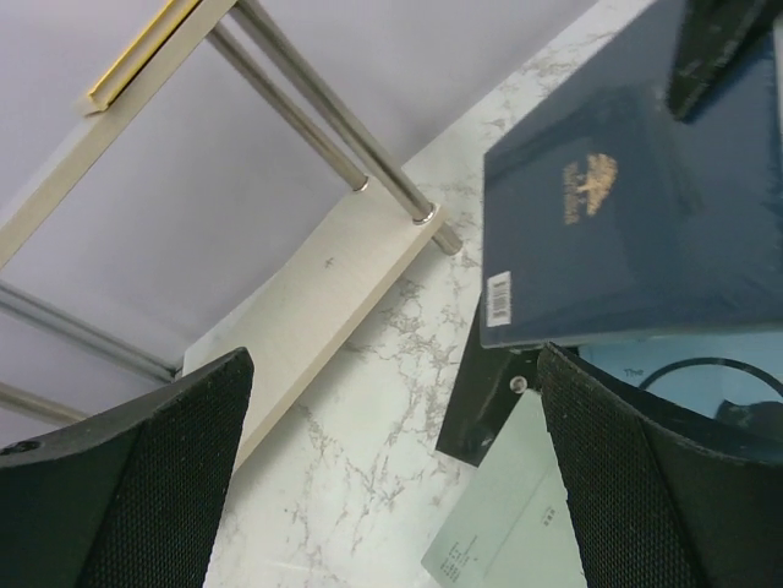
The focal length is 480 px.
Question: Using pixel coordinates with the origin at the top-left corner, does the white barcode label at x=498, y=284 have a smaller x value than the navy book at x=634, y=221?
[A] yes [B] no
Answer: [A] yes

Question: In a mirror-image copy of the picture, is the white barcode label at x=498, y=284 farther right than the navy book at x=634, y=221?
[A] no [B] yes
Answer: [B] yes

